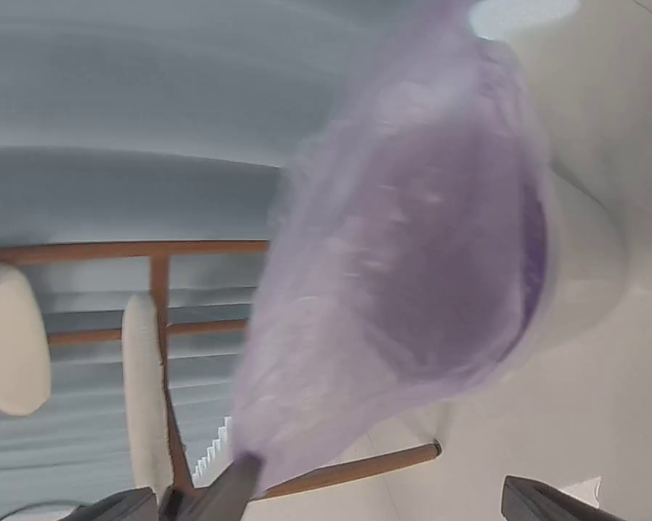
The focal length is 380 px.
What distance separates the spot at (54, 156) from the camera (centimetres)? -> Looks like 47.4 centimetres.
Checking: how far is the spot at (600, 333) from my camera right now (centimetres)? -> Somewhere near 35.3 centimetres.
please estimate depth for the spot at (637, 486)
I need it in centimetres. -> The spot at (637, 486) sits about 28.1 centimetres away.
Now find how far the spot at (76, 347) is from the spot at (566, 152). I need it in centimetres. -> That's roughly 93.7 centimetres.
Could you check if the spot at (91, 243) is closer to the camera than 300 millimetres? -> no
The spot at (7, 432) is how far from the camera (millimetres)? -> The spot at (7, 432) sits about 871 millimetres away.
